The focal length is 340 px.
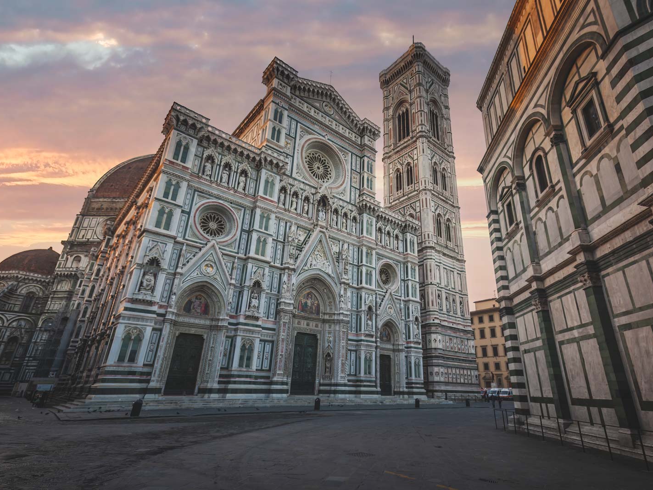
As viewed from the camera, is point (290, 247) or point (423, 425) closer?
point (423, 425)

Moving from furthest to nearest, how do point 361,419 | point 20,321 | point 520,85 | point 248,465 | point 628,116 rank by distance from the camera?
point 20,321, point 361,419, point 520,85, point 628,116, point 248,465

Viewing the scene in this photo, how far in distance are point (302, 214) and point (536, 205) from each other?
17816 millimetres

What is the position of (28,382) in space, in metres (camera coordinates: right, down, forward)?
(-28.43, 13.11, 31.79)

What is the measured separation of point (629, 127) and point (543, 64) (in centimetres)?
460

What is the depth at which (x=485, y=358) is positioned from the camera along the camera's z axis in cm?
5346

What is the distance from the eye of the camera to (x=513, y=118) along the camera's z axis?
1251cm

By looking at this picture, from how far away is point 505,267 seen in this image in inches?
544

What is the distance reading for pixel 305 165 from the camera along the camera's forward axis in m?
28.9

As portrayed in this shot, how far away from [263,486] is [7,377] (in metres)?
47.6

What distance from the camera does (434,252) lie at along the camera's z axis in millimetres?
38555

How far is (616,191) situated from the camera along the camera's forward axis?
7.65 metres

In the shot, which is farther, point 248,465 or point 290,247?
point 290,247

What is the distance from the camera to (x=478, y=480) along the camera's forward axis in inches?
203

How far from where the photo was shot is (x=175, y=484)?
4.76 meters

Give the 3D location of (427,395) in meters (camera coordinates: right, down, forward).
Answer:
(9.96, 14.83, 33.76)

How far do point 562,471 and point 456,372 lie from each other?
33.0 meters

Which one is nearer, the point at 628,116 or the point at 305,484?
the point at 305,484

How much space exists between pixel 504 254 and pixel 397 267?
18.8 metres

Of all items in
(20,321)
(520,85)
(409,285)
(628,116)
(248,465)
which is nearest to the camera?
(248,465)

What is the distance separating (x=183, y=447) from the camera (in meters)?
7.62

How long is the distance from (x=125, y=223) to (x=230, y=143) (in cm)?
1288

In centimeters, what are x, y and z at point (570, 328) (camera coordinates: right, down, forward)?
(646, 222, 918)
